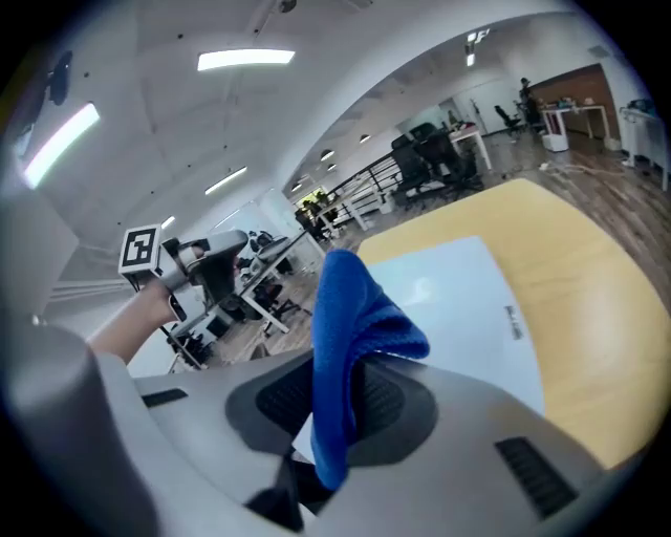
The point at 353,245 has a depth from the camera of 279 cm.
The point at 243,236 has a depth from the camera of 23 cm.
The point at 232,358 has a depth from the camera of 229 cm.
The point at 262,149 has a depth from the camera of 407 cm.
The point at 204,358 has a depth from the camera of 320 cm.
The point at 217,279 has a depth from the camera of 22 cm.
